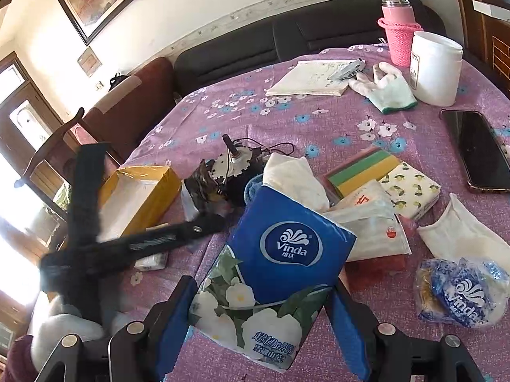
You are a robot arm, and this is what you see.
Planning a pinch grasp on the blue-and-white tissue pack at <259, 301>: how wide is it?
Roughly 50 mm.
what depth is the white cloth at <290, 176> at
Roughly 199 mm.
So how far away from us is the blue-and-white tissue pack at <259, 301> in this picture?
Roughly 97 mm.
